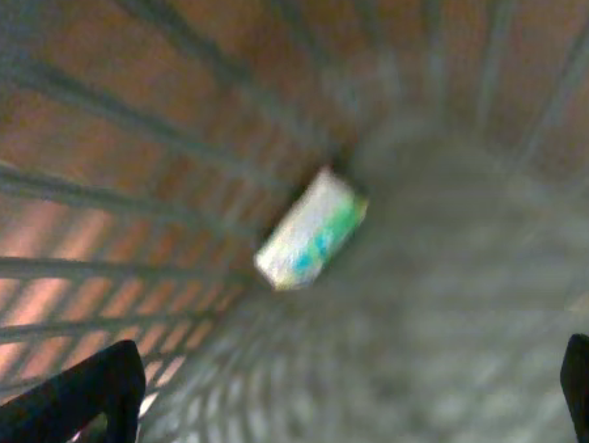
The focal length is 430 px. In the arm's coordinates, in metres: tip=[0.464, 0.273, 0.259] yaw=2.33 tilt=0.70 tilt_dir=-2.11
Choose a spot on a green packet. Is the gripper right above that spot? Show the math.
Green packet: pixel (321, 222)
Going straight down, the gripper lands at: (422, 322)
Error right in the picture ≈ -0.071 m
Error up in the picture ≈ 0.073 m
Picture right, in the arm's axes = (cos(yaw), sin(yaw)) = (cos(2.33), sin(2.33)) = (-0.688, 0.725)
Picture up, in the arm's axes = (-sin(yaw), cos(yaw)) = (-0.725, -0.688)
Move = error right · picture right + error up · picture up = -0.071 · (-0.688, 0.725) + 0.073 · (-0.725, -0.688) = (-0.004, -0.102) m
Goal = tip + move = (0.464, 0.273) + (-0.004, -0.102) = (0.460, 0.171) m
Distance to move = √((-0.004)² + (-0.102)²) = 0.102 m
Lined up (within 0.02 m)? 0.102 ≥ 0.02, so no
